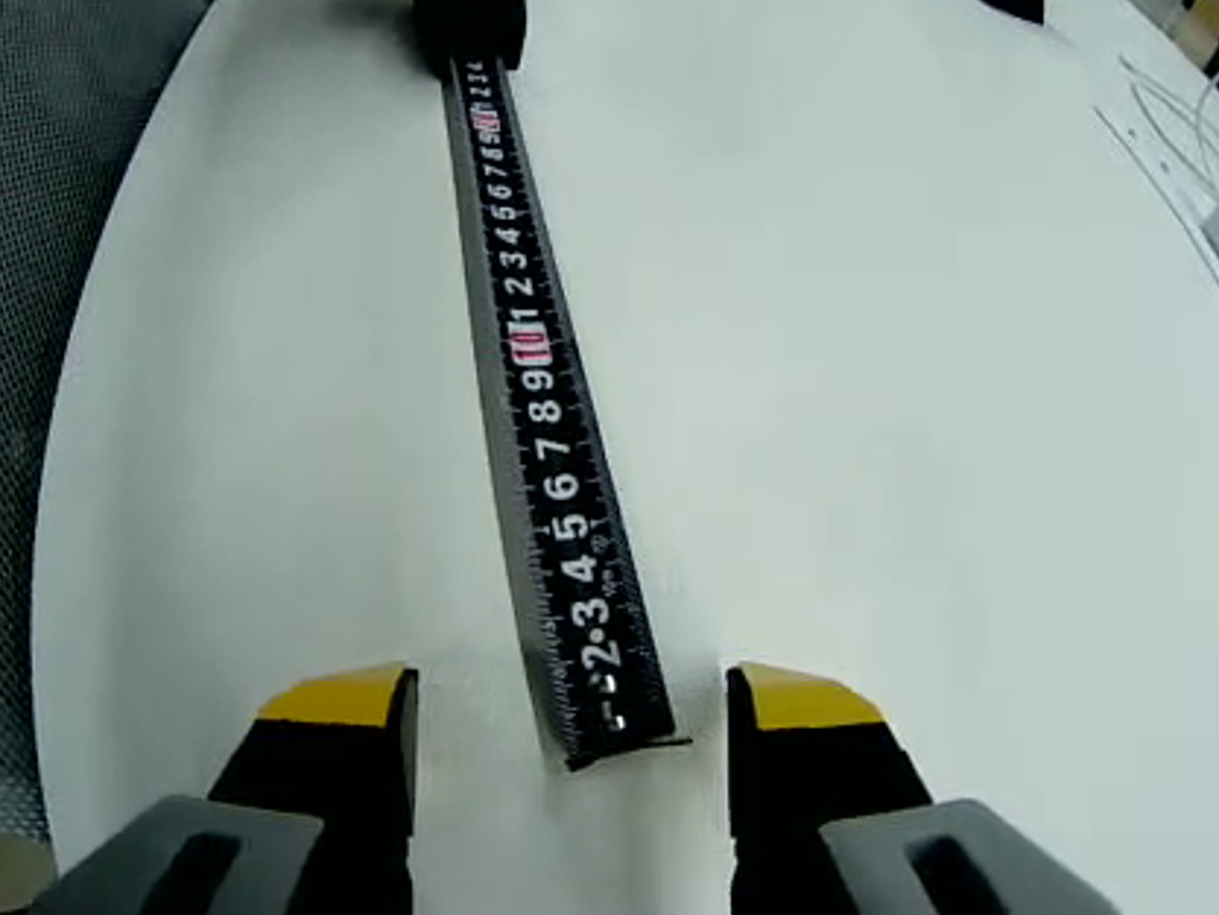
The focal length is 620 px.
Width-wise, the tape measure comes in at 2.7 cm.
